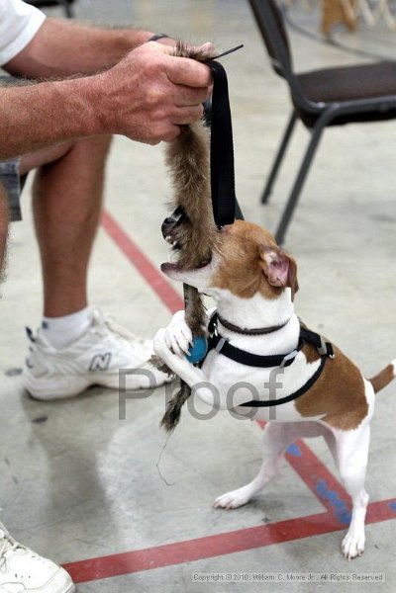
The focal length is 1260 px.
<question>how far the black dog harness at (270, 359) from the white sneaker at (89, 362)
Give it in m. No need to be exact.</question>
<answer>0.7 m</answer>
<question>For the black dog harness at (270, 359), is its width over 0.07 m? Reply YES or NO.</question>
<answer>YES</answer>
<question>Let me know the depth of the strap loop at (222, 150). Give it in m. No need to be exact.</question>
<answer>1.8 m</answer>
